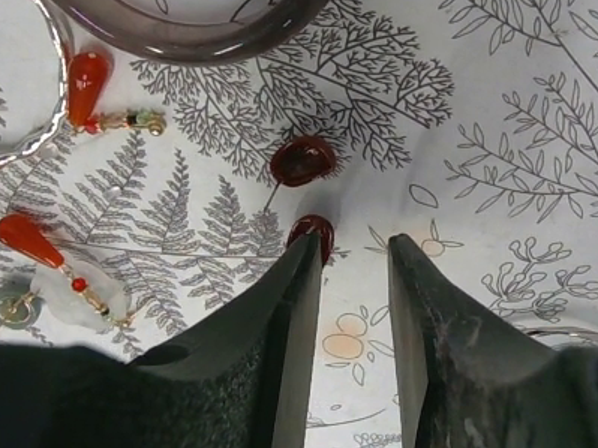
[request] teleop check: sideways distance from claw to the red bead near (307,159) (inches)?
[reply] 0.5 inches to the left
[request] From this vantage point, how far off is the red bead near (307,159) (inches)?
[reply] 5.7 inches
